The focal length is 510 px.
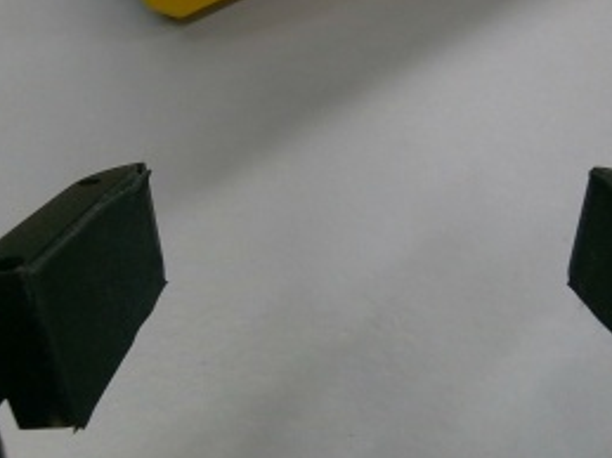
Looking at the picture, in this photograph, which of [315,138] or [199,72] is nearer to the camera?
[315,138]

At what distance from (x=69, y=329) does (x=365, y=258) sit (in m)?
0.109

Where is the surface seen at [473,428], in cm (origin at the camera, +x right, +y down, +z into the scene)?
(4.8, 5.7, 14.1)

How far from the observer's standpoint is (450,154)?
0.611 feet

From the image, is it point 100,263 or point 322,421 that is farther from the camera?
point 322,421

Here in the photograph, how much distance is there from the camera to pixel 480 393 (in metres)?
0.145

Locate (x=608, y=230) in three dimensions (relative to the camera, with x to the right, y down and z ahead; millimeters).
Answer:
(52, 0, 84)

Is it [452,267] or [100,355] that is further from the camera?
[452,267]

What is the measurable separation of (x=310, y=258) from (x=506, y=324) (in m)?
0.066

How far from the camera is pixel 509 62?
0.671ft

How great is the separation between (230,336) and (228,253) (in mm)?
29

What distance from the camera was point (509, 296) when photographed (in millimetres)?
158

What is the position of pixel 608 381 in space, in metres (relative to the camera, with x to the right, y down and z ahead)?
(0.088, 0.045, 0.143)

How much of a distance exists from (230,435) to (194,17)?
179mm

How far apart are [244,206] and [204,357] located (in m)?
0.055

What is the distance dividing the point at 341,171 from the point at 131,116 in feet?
0.291

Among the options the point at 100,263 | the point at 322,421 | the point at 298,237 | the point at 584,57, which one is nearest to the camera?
the point at 100,263

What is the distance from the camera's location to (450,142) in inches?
7.43

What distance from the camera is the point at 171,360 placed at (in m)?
0.160

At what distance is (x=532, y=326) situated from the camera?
15.3 centimetres

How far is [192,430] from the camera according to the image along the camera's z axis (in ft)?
0.490

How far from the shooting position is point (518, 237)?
168 mm

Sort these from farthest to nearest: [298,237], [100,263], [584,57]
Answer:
[584,57]
[298,237]
[100,263]
